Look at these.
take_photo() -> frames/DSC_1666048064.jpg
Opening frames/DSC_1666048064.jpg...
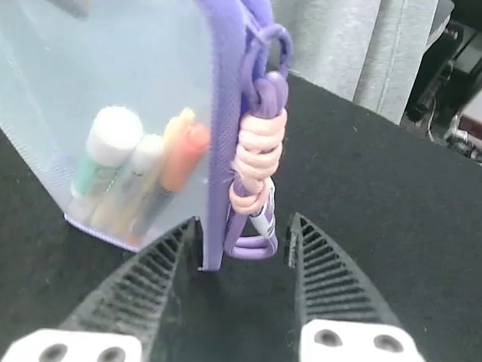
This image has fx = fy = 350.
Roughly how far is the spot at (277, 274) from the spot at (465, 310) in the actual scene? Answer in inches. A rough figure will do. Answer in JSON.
{"answer_in": 5}
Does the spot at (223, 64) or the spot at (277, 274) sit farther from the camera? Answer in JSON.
{"answer": "spot at (277, 274)"}
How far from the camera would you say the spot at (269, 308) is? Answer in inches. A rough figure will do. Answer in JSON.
{"answer_in": 10}
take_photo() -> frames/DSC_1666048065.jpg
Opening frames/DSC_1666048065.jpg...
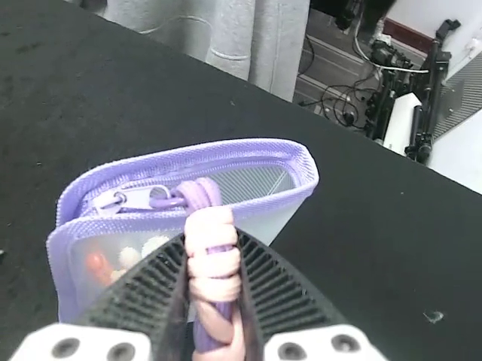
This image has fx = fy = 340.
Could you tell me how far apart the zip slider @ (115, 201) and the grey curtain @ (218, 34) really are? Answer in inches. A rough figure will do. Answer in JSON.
{"answer_in": 20}
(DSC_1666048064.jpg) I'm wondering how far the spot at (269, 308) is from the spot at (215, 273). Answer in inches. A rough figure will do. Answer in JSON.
{"answer_in": 2}
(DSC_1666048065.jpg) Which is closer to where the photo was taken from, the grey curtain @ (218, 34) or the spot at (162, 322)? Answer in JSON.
{"answer": "spot at (162, 322)"}
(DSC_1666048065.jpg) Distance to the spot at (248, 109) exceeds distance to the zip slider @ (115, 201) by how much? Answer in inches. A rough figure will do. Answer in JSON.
{"answer_in": 10}
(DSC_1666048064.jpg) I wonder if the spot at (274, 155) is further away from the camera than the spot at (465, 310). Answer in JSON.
{"answer": false}
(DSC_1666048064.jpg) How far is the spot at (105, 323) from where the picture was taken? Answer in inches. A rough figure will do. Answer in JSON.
{"answer_in": 3}
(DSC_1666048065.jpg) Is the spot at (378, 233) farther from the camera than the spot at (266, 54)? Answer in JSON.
{"answer": false}
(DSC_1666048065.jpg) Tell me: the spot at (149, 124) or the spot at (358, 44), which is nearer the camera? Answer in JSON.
{"answer": "spot at (149, 124)"}
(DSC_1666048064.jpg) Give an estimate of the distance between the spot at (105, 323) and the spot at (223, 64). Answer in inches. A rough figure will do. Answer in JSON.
{"answer_in": 3}
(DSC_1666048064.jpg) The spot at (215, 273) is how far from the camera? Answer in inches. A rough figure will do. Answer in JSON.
{"answer_in": 10}
